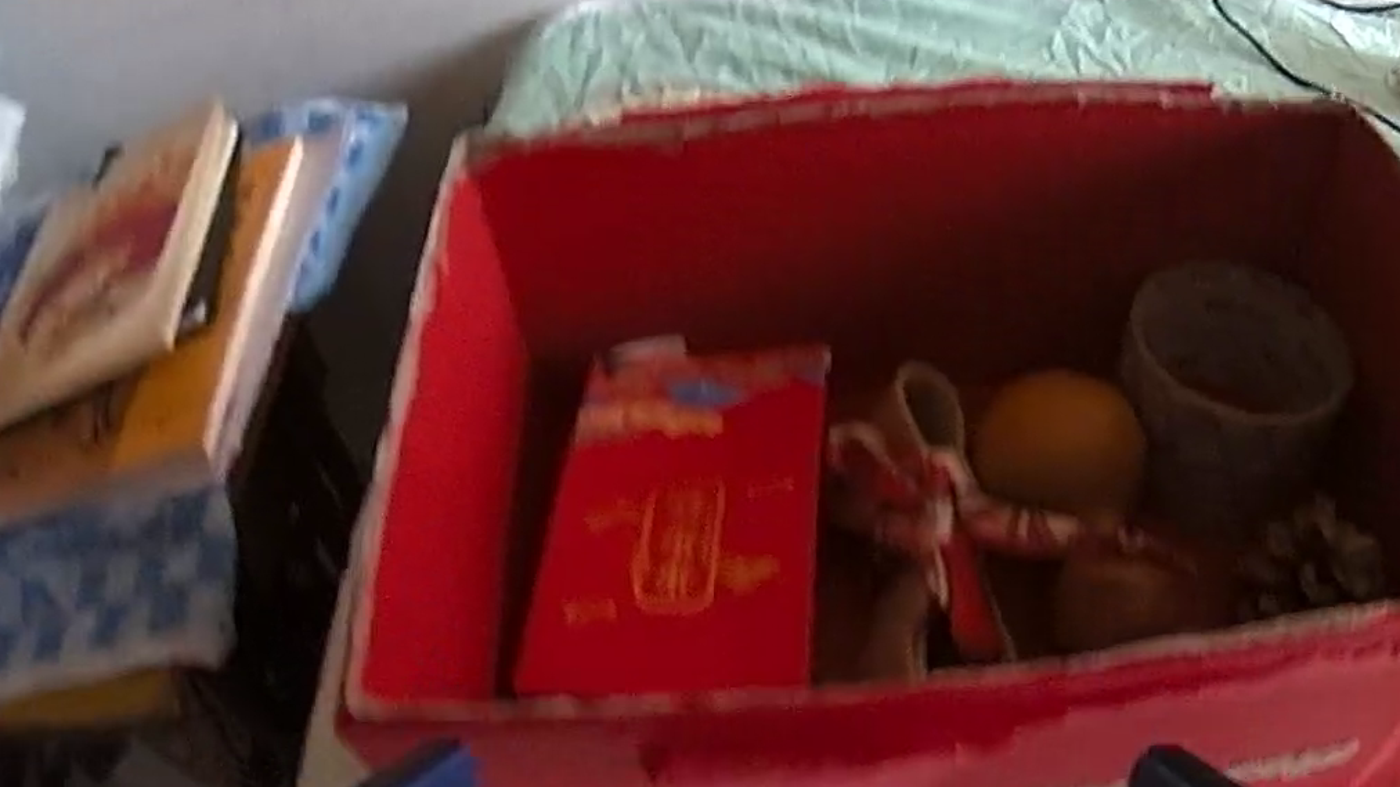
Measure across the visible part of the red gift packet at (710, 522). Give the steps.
True size ≈ 8.0 cm
Edge pixels: (553, 513), (815, 529)
Size in the image = √((815 − 553)² + (529 − 513)²) = 262 px
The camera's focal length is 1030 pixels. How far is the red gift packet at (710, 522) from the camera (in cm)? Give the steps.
Depth = focal length × true size ÷ size in the image = 1030 × 8.0 ÷ 262 = 31.5 cm
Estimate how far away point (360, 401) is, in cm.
87.4
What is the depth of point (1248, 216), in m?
0.336
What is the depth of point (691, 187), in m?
0.307
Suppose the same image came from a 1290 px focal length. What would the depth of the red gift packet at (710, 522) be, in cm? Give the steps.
Depth = focal length × true size ÷ size in the image = 1290 × 8.0 ÷ 262 = 39.4 cm
